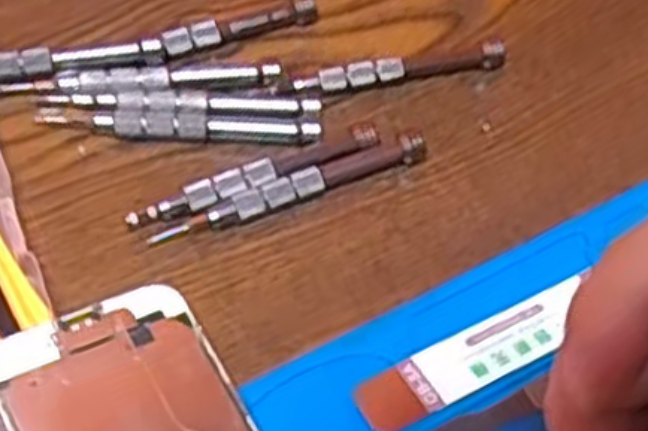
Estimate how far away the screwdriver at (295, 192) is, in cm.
36.1
